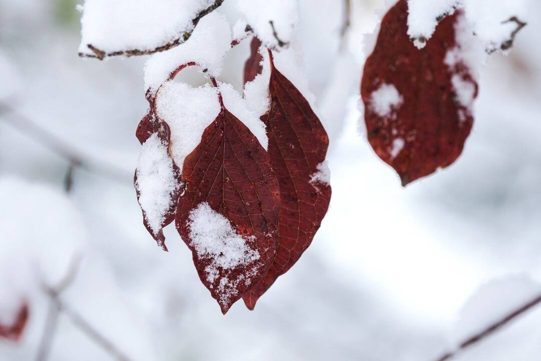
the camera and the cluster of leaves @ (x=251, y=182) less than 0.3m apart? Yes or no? Yes.
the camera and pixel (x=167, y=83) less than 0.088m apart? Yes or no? No.
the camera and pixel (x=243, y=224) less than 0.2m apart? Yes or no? Yes.
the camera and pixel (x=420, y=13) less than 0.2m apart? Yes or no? Yes.
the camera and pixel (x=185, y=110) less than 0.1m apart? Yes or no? No.
